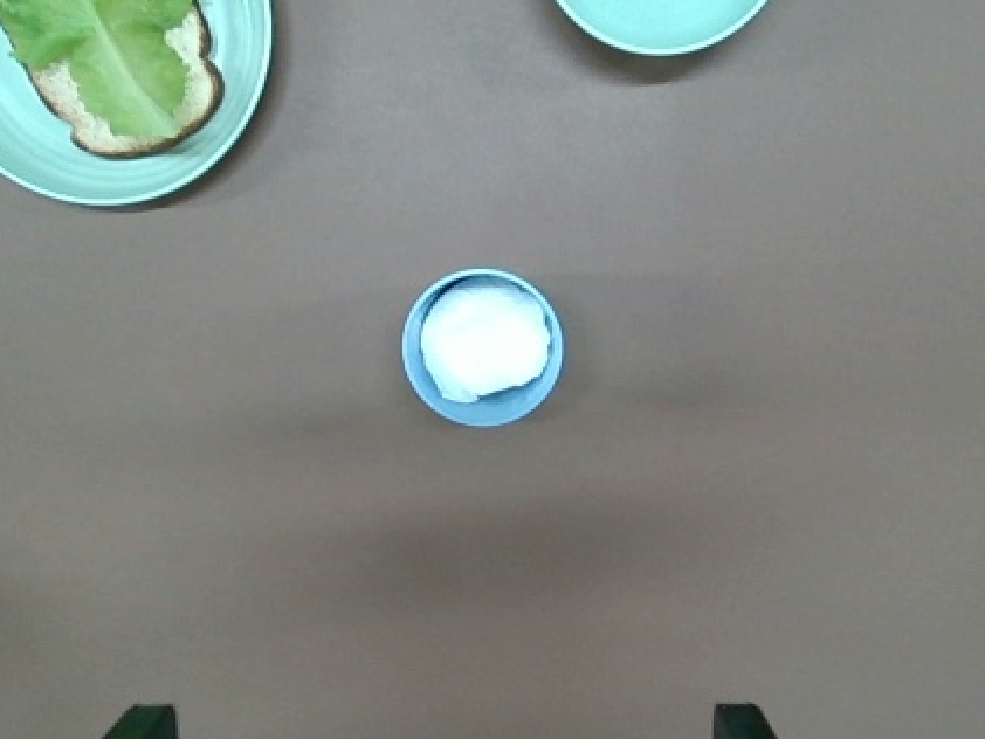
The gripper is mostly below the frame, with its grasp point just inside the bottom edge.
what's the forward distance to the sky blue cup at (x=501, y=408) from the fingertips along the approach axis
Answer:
Along the gripper's pointing direction, the sky blue cup at (x=501, y=408) lies ahead of the fingertips by 33.8 cm.
